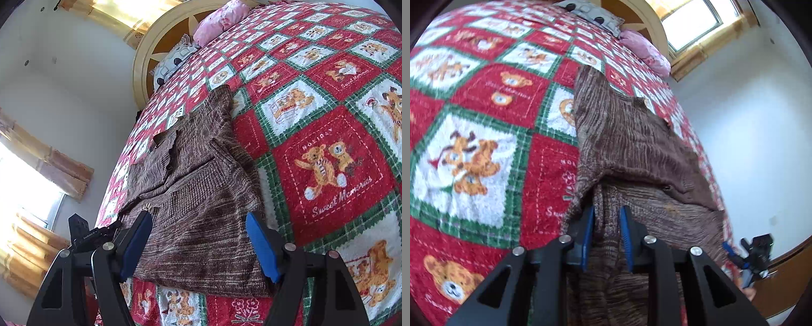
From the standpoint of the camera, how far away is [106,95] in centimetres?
182.9

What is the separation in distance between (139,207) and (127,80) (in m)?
1.936

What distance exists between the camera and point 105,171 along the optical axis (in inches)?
65.82

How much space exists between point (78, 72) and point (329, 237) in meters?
2.628

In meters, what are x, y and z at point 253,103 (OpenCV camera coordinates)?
(0.079, -0.090, 0.228)

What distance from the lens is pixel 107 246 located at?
0.218 ft

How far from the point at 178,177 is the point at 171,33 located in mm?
1720

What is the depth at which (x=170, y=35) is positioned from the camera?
4.224 feet

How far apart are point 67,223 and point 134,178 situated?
1.374 m

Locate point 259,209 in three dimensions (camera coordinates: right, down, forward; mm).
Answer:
(47, 36, 120)

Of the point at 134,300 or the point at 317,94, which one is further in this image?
the point at 134,300

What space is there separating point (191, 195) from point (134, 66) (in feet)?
6.303

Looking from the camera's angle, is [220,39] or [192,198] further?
[220,39]

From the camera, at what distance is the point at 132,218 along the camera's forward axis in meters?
0.346

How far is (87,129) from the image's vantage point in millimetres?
1724

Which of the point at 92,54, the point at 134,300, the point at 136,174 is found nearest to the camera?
the point at 134,300

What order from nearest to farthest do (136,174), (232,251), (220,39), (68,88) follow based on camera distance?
1. (232,251)
2. (136,174)
3. (220,39)
4. (68,88)

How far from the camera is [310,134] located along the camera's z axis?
0.412 ft

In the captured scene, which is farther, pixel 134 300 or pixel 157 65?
pixel 157 65

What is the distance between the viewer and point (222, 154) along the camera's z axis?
0.535ft

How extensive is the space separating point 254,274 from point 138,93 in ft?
6.970

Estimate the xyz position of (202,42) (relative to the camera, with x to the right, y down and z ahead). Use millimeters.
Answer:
(22, -992, 1075)

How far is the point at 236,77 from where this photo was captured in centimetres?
34.2
